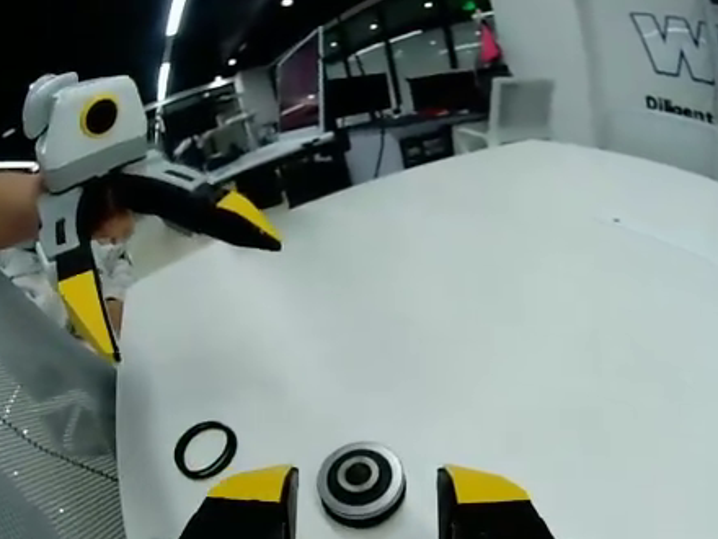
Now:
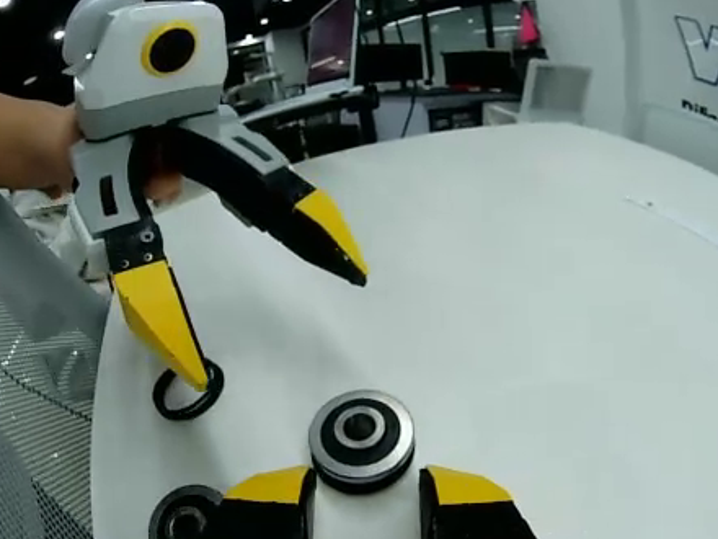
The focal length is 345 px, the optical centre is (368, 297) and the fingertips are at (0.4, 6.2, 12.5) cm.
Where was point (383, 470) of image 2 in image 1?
[380, 507]
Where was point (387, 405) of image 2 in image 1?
[379, 454]
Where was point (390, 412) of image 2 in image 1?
[382, 459]
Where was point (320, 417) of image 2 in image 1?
[325, 467]
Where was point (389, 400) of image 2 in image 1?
[380, 449]
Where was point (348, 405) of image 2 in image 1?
[347, 456]
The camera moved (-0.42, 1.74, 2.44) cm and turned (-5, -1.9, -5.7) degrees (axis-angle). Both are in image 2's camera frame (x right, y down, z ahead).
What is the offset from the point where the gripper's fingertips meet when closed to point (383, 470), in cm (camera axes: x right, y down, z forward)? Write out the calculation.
Match in image 1: (380, 507)
Lens distortion: too large to triangulate
Depth: about 11.4 cm
Right of the camera: about 0.6 cm
Down from the camera: about 6.3 cm
Offset = (right, down, depth) - fingertips = (0.6, 6.3, 11.4) - (0.4, 6.2, 12.5) = (0.2, 0.1, -1.1) cm
Is that point where the fingertips would close? yes
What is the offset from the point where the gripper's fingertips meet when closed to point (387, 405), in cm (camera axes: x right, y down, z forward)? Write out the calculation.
Match in image 1: (379, 454)
Lens distortion: too large to triangulate
Depth: about 13.5 cm
Right of the camera: about 0.8 cm
Down from the camera: about 4.4 cm
Offset = (right, down, depth) - fingertips = (0.8, 4.4, 13.5) - (0.4, 6.2, 12.5) = (0.4, -1.8, 1.0) cm
Is that point where the fingertips would close? maybe
